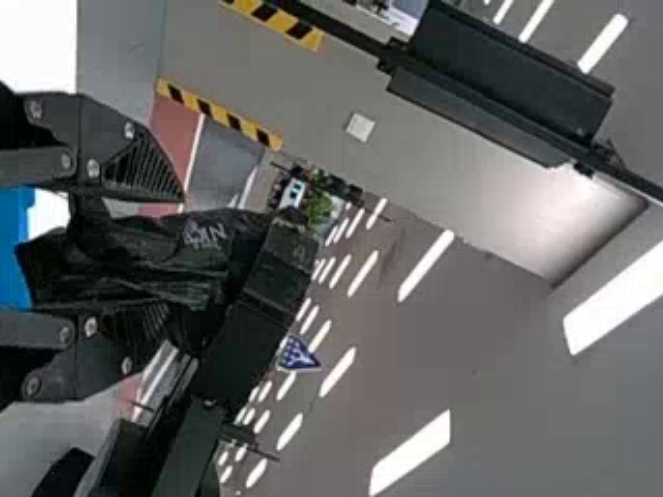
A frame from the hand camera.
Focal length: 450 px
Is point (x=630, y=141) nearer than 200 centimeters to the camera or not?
no

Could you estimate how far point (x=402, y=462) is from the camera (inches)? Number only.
132

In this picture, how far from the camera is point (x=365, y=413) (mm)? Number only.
4537

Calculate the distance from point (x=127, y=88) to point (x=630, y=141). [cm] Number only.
296

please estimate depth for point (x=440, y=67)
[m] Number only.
1.49

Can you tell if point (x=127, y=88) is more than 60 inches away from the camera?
yes

